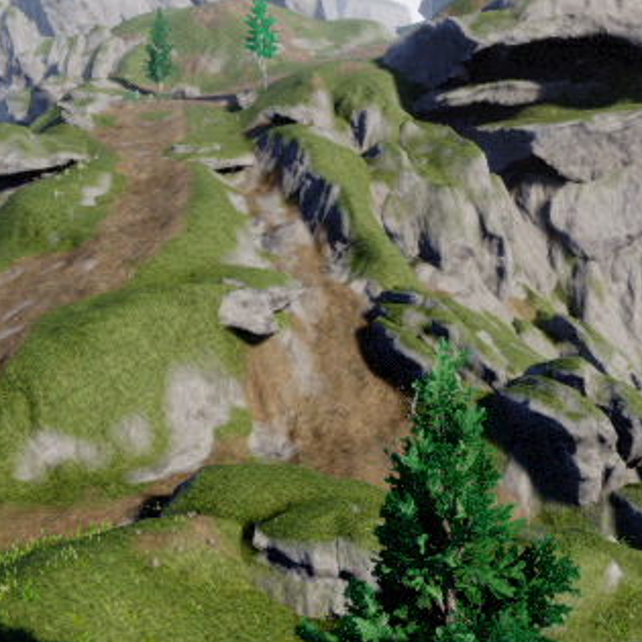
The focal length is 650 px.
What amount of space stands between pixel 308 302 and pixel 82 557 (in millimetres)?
25045

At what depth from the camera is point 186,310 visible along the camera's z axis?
33980 millimetres

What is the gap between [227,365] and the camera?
115ft

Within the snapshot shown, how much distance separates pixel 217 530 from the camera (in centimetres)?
2286

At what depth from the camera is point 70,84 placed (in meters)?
73.9

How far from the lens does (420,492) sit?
900 cm

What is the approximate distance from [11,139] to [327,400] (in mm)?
37278

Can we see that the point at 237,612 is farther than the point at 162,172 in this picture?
No

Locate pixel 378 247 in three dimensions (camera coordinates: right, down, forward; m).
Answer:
(3.64, -4.99, 44.69)

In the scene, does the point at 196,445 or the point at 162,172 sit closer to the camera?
the point at 196,445

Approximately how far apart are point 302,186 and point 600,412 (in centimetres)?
2903

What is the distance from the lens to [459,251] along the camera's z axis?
55.0 m

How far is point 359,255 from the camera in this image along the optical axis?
44837 millimetres

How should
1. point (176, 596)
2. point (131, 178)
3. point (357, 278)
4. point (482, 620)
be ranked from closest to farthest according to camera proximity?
1. point (482, 620)
2. point (176, 596)
3. point (357, 278)
4. point (131, 178)

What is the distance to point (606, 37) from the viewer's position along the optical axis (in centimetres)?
6136

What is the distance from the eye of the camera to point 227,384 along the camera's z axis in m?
34.7

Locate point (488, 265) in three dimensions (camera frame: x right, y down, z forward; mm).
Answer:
(13606, -4595, 55662)

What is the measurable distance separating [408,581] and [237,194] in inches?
1794

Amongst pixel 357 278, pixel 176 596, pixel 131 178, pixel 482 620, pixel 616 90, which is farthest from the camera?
pixel 616 90

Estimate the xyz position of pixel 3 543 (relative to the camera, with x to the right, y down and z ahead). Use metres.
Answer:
(-12.49, 8.66, 24.48)

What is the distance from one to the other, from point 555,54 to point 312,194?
29947 mm

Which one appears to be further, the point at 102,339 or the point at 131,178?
the point at 131,178

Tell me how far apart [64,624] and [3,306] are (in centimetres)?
2336
